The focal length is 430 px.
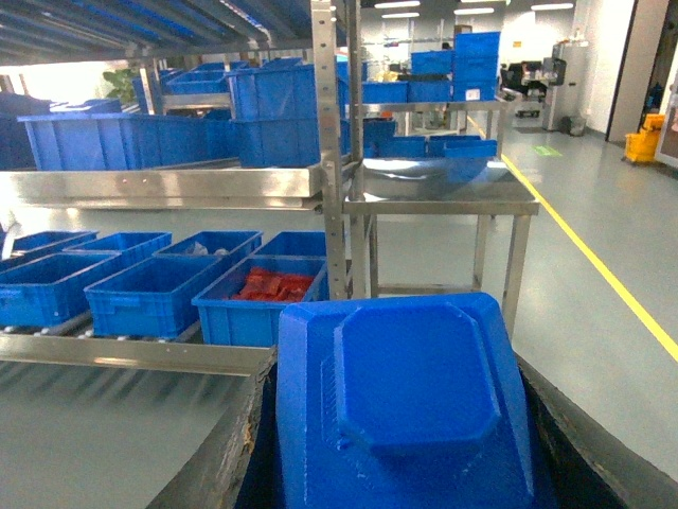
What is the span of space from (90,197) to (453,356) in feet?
4.241

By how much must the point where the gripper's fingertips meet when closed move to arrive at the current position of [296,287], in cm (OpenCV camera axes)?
(-20.3, 6.2, 148.1)

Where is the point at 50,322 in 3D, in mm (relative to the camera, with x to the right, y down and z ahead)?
(-1048, 204, 1497)

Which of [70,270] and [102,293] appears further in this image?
[70,270]

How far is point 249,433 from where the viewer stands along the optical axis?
0.066 meters

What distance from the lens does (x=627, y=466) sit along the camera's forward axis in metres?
0.064

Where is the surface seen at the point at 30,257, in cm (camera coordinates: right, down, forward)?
(-138.1, -3.4, 184.9)

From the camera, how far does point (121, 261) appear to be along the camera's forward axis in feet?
6.064

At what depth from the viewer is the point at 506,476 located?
6.8cm

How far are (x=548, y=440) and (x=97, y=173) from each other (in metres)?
1.271

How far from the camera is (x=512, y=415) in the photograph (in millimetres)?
76

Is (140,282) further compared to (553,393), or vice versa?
(140,282)

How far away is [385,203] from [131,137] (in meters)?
0.708

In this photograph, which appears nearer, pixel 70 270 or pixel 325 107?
pixel 325 107

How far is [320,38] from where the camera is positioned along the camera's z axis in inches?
40.15

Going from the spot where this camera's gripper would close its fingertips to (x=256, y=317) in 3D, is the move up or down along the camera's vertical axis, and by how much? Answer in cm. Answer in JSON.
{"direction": "down", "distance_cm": 13.5}

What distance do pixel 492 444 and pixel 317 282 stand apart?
134.7 centimetres

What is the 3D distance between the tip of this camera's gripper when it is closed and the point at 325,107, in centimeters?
107.2

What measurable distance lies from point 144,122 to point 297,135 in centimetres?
49.4

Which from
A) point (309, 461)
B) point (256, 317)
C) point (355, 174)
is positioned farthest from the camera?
point (355, 174)

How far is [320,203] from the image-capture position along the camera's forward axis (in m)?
1.166

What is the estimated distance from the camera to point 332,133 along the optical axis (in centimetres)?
111.3

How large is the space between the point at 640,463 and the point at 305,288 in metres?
1.535

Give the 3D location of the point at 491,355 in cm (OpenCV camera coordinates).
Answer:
(2.6, 1.6, 7.7)

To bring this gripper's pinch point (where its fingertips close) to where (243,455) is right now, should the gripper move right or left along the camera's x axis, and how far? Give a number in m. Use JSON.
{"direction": "left", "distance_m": 0.024}

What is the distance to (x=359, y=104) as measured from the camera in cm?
169.3

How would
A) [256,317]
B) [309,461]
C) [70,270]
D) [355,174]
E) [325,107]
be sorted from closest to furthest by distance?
[309,461], [325,107], [256,317], [355,174], [70,270]
